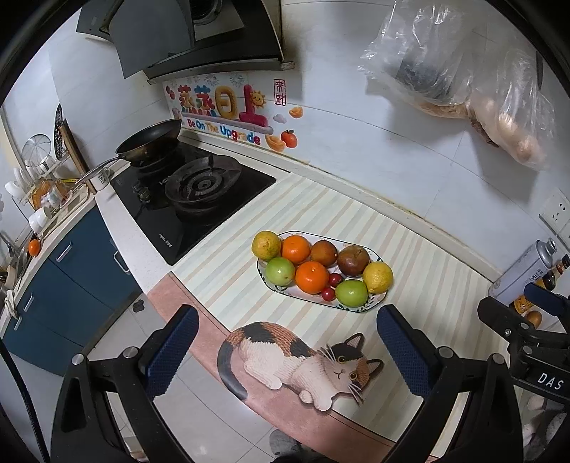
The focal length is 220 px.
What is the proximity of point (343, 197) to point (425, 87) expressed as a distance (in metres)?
0.393

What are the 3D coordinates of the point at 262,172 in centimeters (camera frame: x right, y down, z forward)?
(-7.7, -22.0, 66.7)

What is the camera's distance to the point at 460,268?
0.430 metres

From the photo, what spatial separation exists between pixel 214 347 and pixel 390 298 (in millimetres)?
360

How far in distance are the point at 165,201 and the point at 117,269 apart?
732mm

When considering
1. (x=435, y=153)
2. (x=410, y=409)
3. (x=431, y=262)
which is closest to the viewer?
(x=410, y=409)

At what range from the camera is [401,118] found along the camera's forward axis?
35.4 centimetres

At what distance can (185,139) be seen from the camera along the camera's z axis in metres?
0.899

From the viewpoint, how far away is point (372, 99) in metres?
0.366

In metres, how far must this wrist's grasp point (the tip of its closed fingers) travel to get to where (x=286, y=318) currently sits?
0.282

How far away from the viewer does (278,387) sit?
0.312 meters

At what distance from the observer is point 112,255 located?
0.895 meters

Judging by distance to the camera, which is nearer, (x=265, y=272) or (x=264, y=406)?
(x=264, y=406)

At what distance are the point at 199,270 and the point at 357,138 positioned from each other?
0.480 metres

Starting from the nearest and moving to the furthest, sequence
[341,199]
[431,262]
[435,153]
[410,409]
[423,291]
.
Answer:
1. [410,409]
2. [435,153]
3. [423,291]
4. [431,262]
5. [341,199]

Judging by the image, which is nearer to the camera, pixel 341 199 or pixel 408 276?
pixel 408 276

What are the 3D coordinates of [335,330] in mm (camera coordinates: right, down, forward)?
(90, 163, 373)

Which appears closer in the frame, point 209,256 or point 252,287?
point 252,287

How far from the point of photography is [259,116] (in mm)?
594

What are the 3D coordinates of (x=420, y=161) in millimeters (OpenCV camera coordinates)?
(296, -178, 389)

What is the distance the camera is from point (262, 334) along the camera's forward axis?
1.223ft

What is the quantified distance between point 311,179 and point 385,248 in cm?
30.6

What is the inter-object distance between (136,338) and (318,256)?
127.9 cm

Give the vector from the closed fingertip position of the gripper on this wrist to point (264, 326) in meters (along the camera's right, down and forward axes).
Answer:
(-0.041, 0.122, 0.252)

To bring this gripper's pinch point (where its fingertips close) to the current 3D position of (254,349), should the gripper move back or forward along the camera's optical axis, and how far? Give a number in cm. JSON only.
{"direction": "forward", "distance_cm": 22.5}

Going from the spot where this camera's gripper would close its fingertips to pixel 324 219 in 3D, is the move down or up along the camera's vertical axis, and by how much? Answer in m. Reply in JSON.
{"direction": "up", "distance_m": 0.091}

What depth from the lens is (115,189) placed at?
2.271ft
